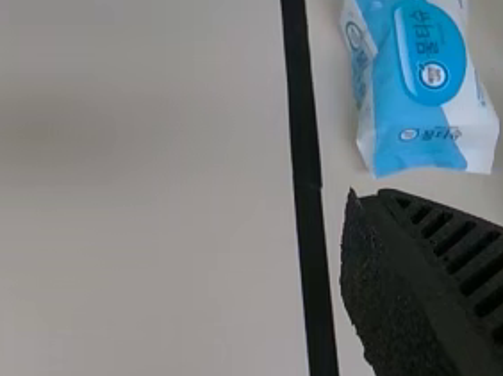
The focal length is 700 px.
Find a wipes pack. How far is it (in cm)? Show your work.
Position in the image: (427, 114)
Edges: (354, 84), (473, 68)
Apparent size = √((473 − 354)² + (84 − 68)²) = 120 px
True size ≈ 7.5 cm
Distance = focal length × true size / apparent size = 700 × 7.5 / 120 = 43.8 cm
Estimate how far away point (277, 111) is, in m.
0.496
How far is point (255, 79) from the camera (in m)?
0.507
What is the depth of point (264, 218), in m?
0.463
